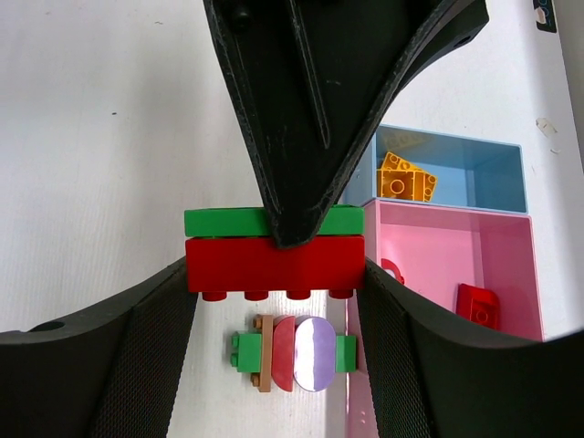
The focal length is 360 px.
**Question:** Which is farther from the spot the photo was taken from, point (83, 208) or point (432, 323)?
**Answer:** point (83, 208)

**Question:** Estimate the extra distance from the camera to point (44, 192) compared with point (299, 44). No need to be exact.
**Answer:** 22 centimetres

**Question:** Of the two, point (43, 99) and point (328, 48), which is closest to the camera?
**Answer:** point (328, 48)

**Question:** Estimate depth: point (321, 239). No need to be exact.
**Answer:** 12 centimetres

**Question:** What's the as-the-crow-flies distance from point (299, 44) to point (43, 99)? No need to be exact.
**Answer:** 35 centimetres

